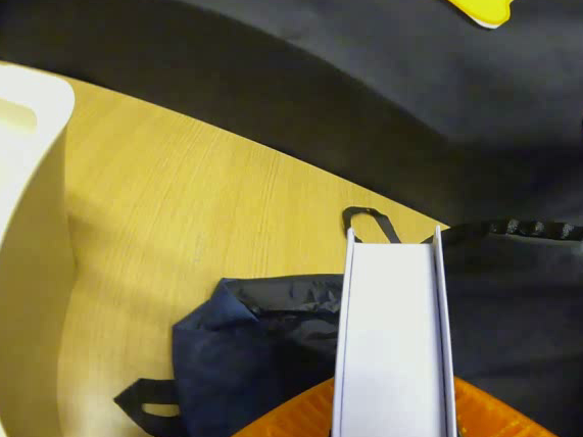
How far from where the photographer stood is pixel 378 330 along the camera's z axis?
104 millimetres

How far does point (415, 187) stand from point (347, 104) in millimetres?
208

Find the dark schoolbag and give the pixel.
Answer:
[552,321]

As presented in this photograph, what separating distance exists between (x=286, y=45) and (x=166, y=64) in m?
0.165

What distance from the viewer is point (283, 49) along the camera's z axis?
0.362 meters

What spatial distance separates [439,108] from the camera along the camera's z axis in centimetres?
40.4

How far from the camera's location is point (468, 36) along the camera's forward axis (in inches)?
12.56

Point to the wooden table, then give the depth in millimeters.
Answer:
(176, 189), 374 millimeters

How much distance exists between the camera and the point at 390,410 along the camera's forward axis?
0.081 metres

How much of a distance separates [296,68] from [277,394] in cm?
40.3

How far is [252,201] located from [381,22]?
299 mm

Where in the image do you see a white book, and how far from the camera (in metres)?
[393, 384], 0.088 metres

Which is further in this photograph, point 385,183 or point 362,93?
point 385,183

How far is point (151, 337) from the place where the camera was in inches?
10.17

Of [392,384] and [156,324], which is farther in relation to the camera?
[156,324]

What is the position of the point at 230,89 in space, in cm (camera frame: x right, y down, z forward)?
(-9.6, -19.8, 41.6)

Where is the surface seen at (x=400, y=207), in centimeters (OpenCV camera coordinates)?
(19.7, -2.4, 57.0)

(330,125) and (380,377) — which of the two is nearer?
(380,377)

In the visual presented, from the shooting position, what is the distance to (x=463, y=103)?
39.0 cm

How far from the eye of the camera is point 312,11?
319mm
